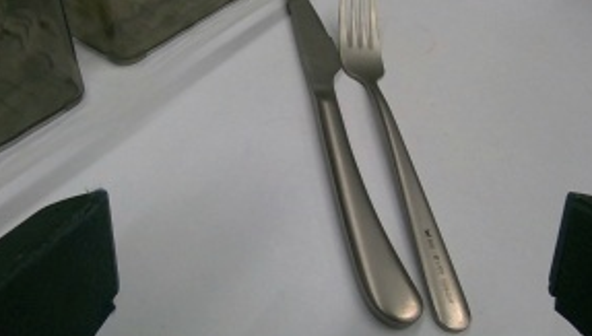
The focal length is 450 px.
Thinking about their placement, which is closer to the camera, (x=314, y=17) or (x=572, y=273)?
(x=572, y=273)

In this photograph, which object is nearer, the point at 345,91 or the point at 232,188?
the point at 232,188

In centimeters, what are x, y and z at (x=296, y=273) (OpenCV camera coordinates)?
(0.0, 3.8, 15.9)

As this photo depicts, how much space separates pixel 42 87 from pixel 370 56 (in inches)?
6.30

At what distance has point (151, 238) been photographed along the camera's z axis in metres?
0.16

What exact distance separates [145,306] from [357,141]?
0.377 ft

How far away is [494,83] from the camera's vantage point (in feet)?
0.83

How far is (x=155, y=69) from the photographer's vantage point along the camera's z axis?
0.22m

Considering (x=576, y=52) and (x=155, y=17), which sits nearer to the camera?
(x=155, y=17)

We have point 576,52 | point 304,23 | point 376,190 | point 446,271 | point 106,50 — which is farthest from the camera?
point 576,52

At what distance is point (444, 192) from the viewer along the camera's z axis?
0.19 meters

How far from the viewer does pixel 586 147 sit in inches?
8.90

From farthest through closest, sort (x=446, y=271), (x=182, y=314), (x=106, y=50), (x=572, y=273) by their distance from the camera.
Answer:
(x=106, y=50)
(x=446, y=271)
(x=182, y=314)
(x=572, y=273)

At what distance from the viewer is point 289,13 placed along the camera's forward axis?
27.4 cm

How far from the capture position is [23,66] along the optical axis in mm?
166

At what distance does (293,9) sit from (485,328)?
0.661 feet

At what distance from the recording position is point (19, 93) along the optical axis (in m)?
0.17

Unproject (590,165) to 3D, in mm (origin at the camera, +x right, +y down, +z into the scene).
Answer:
(143, -1, 217)

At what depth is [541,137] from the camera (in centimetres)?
22.7

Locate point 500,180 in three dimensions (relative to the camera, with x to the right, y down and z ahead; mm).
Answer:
(93, 6, 203)

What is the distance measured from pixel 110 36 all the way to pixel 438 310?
0.603 ft

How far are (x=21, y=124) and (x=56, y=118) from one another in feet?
0.06

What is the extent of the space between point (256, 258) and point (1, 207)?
9.6 cm
